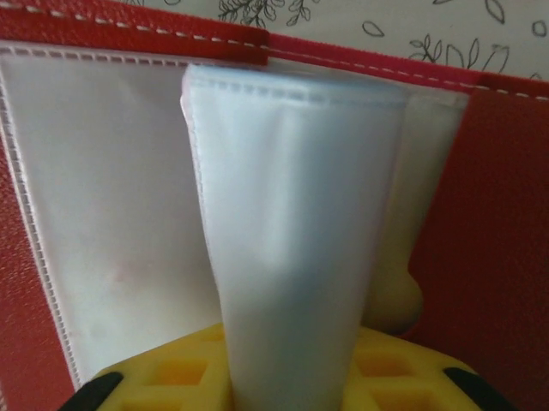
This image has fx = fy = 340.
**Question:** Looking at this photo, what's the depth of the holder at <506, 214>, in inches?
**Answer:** Roughly 2.9 in

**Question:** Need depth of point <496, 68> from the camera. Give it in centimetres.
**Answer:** Roughly 7.0 cm

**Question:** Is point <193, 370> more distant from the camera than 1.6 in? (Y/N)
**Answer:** Y

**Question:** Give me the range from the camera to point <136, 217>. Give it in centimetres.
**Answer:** Roughly 8.7 cm

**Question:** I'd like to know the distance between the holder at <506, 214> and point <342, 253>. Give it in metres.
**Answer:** Roughly 0.045 m

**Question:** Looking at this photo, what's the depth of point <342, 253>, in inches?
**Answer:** Roughly 2.1 in

